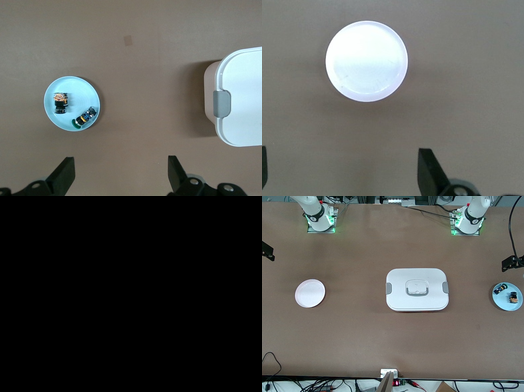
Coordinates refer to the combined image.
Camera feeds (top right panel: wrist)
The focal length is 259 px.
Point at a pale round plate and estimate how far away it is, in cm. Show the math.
Position in the image: (366, 61)
Opposite edges: (325, 61), (407, 61)
Apparent size = 407 - 325 = 82 px
Real size ≈ 18.5 cm
Distance from the camera = focal length * real size / apparent size = 259 * 18.5 / 82 = 58.4 cm
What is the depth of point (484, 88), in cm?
61.0
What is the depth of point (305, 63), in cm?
60.2
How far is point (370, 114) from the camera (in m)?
0.62
